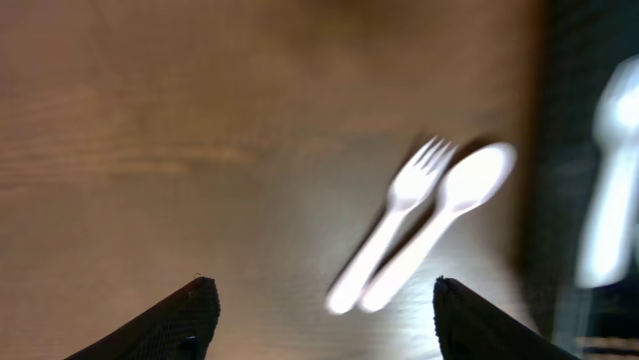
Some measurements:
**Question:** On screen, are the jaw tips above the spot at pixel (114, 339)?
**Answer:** yes

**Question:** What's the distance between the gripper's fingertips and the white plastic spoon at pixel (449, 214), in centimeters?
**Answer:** around 17.3 centimeters

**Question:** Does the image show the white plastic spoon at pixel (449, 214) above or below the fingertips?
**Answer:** above

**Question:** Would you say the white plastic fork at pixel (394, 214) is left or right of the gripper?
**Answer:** right

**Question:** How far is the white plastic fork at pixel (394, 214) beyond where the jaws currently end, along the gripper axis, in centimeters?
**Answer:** around 14.1 centimeters

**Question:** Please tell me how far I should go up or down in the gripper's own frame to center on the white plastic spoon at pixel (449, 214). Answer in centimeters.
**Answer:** 5.6 centimeters down

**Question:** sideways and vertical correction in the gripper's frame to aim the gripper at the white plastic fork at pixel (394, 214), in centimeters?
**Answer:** 5.7 centimeters right, 6.0 centimeters down

